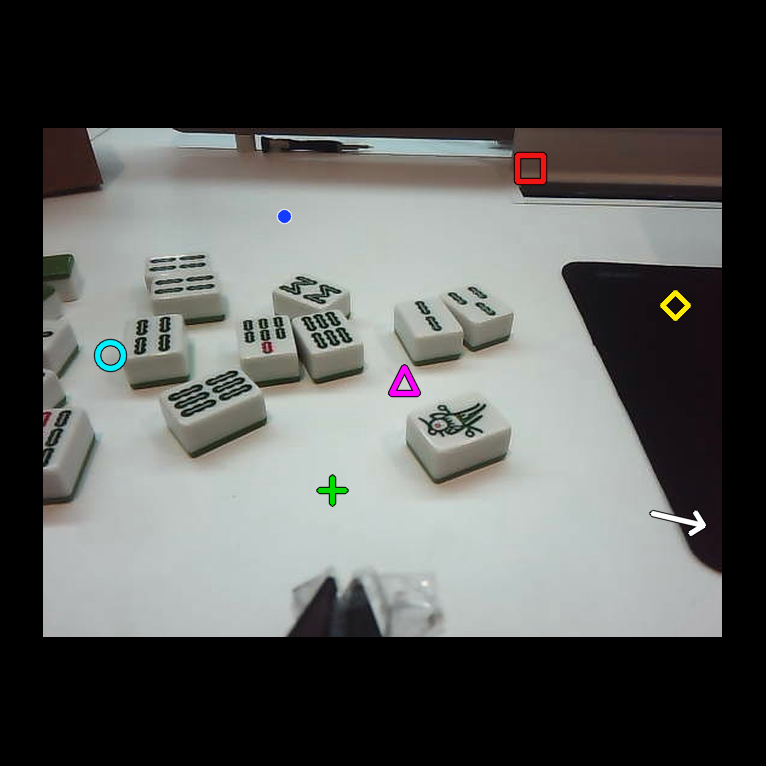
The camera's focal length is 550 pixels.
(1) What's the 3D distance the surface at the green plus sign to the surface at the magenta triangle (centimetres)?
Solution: 9.3
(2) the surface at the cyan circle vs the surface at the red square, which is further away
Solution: surface at the red square
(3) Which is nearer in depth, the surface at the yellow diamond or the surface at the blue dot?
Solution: surface at the yellow diamond
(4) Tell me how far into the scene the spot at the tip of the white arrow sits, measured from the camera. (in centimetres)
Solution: 24.6
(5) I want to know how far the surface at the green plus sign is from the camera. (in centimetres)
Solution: 26.3
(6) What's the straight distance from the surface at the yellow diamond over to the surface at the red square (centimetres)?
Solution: 31.4
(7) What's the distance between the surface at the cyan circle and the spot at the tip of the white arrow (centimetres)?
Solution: 33.8
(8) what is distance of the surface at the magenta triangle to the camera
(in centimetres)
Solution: 32.9
